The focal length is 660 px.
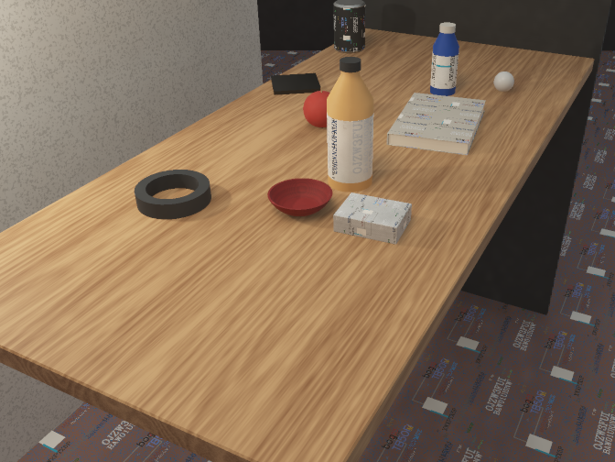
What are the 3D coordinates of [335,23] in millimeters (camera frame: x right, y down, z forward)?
(65, -483, 1543)

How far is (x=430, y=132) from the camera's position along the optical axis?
1.113 metres

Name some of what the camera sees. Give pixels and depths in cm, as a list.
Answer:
- book [437, 124]: 114.2 cm
- ball [503, 82]: 129.9 cm
- bottle [350, 129]: 93.6 cm

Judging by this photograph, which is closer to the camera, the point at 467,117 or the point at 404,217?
the point at 404,217

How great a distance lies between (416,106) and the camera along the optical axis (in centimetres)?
121.2

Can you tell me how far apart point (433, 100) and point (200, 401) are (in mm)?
796

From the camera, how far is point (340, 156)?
96.2 centimetres

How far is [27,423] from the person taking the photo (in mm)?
1524

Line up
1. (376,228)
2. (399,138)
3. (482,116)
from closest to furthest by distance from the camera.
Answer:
(376,228)
(399,138)
(482,116)

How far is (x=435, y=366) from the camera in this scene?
67.94 inches

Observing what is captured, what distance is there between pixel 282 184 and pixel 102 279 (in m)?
0.289

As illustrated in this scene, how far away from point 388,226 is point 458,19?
3.096ft

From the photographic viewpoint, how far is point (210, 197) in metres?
0.982

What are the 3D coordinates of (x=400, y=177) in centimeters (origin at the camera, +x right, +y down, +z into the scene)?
(14.4, -8.3, 102.5)

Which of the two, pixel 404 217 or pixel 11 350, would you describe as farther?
pixel 404 217

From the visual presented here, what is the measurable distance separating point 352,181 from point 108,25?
77.2cm

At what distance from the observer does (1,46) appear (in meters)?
1.239

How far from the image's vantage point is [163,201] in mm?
935
